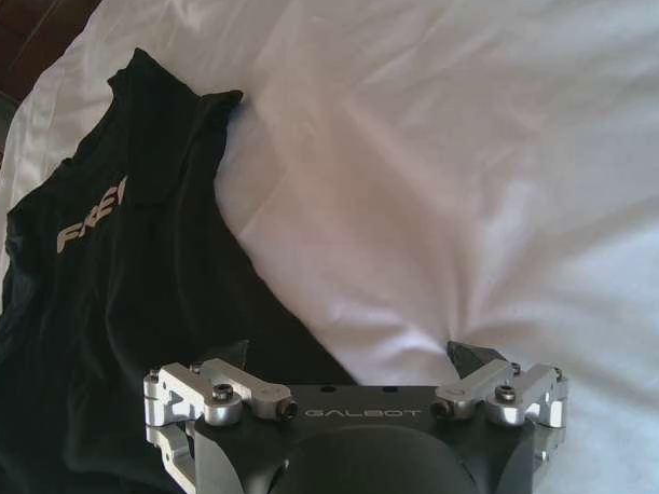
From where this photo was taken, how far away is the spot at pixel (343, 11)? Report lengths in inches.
That's 13.8 in.
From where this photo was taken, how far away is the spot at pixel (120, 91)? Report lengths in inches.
That's 24.1 in.
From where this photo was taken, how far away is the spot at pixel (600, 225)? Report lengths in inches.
That's 7.7 in.
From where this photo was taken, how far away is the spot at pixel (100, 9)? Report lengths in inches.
That's 46.7 in.
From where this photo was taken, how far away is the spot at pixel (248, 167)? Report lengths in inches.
That's 14.2 in.
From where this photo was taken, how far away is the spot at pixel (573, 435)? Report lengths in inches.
That's 7.1 in.
